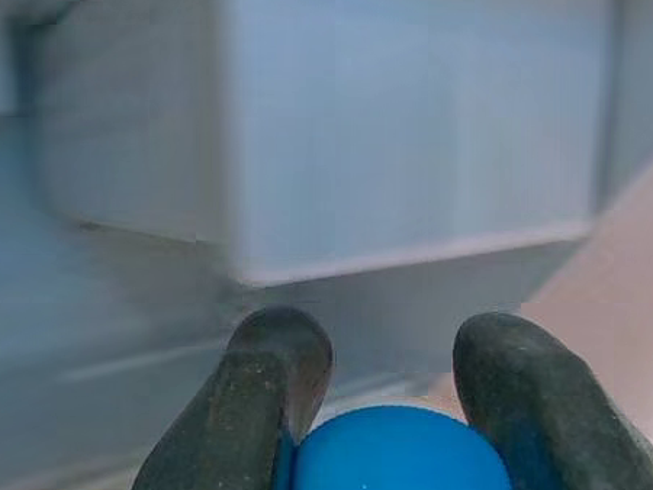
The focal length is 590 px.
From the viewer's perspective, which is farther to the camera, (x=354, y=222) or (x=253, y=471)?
(x=354, y=222)

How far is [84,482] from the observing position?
0.27 meters

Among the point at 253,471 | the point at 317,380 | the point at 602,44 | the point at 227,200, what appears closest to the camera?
the point at 253,471

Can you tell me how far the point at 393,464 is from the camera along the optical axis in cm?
7.0

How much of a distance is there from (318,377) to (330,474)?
0.02m

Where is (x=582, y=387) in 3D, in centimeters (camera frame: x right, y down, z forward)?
(3.1, 1.7, 6.9)

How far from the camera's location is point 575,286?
0.874 feet

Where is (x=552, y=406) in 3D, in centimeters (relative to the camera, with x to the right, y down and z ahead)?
(2.6, 1.9, 6.7)

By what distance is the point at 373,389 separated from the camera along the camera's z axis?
34.9 centimetres

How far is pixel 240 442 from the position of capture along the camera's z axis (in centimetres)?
6.2

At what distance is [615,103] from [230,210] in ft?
0.57

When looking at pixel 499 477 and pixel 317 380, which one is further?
pixel 317 380

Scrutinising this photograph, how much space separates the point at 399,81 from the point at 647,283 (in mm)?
145

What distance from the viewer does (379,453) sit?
0.237 ft

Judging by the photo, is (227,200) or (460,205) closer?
(227,200)

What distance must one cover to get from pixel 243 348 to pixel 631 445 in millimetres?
48

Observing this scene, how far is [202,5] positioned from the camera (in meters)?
0.15

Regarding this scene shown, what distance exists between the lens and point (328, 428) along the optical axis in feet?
0.25

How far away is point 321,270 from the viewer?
0.17m

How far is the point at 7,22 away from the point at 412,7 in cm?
21.6

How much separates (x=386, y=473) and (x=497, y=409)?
0.063ft

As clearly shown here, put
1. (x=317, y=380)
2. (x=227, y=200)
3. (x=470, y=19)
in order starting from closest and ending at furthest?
(x=317, y=380), (x=227, y=200), (x=470, y=19)

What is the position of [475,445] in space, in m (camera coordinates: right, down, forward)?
(0.019, 0.026, 0.073)
